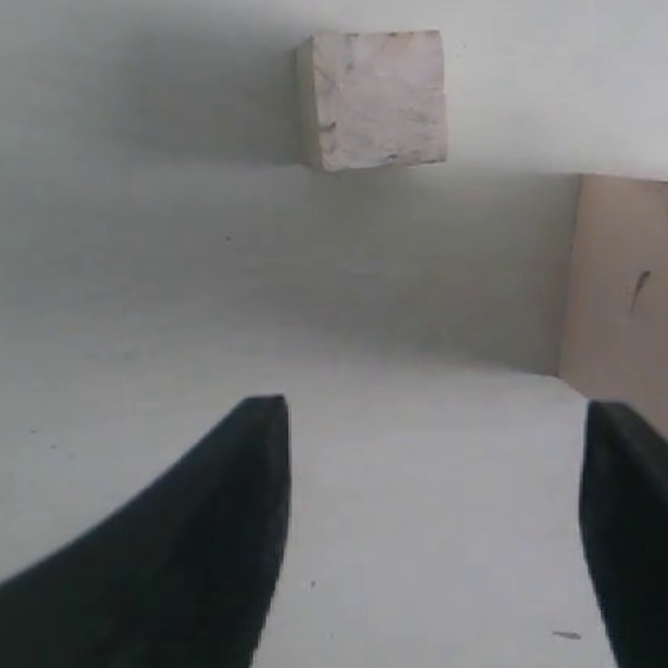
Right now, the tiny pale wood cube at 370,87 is 138 mm from the gripper tips.
